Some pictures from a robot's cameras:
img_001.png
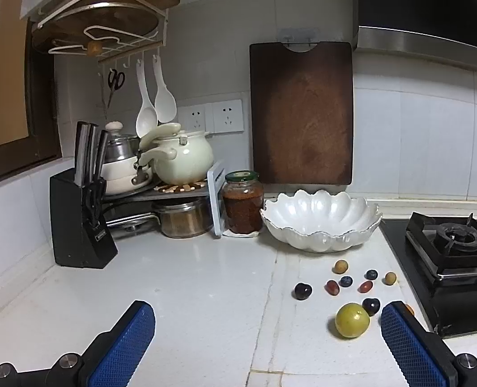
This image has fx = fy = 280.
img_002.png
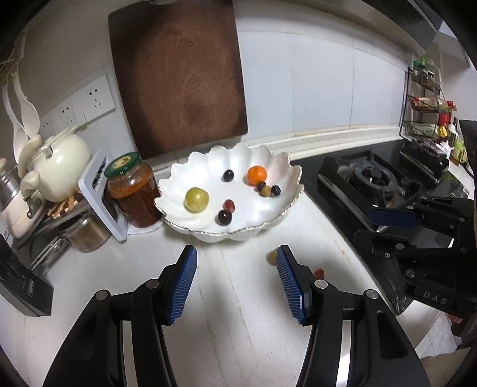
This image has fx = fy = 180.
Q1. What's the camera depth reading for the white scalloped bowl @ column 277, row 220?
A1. 260 mm or so.

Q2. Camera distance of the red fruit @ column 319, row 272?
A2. The depth is 237 mm.

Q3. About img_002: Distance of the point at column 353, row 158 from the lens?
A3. Somewhere near 391 mm.

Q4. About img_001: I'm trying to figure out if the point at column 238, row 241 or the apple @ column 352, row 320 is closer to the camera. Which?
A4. The apple @ column 352, row 320 is in front.

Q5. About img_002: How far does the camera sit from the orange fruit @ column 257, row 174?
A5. 390 mm or so.

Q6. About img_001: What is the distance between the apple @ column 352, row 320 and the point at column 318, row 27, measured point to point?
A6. Looks like 701 mm.

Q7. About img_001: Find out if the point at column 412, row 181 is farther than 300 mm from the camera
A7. Yes.

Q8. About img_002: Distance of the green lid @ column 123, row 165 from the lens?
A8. Approximately 286 mm.

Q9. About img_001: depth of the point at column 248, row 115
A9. Close to 743 mm.

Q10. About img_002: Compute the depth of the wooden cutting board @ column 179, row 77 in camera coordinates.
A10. Looks like 303 mm.

